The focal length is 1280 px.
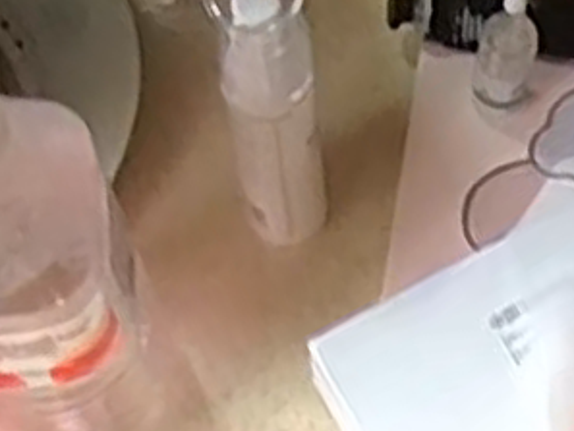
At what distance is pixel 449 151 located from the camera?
503mm

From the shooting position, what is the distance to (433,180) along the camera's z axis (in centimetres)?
50.0

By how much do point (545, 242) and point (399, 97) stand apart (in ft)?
0.337

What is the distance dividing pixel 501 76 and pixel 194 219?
0.434ft

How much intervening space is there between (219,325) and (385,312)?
0.081 m

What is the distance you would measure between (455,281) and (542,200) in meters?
0.075

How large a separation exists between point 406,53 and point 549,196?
0.278ft

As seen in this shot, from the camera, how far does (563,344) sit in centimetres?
41.9

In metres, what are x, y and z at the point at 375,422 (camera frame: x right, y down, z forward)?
(0.029, 0.068, 0.421)

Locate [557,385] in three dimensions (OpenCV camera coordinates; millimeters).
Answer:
(87, 55, 413)

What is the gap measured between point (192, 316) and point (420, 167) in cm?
10.6

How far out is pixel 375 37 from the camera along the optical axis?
1.729 feet

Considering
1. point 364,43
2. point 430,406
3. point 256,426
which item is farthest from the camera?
point 364,43

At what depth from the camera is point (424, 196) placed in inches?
19.65

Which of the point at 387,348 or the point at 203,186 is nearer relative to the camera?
the point at 387,348

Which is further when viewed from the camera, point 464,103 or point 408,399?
point 464,103

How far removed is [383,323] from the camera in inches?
17.16

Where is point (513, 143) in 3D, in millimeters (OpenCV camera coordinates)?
(88, -28, 500)

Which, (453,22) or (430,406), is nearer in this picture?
(430,406)

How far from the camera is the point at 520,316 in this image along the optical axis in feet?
1.397

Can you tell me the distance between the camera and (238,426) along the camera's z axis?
0.477 meters

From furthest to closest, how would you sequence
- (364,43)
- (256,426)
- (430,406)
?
(364,43)
(256,426)
(430,406)

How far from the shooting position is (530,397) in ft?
1.353
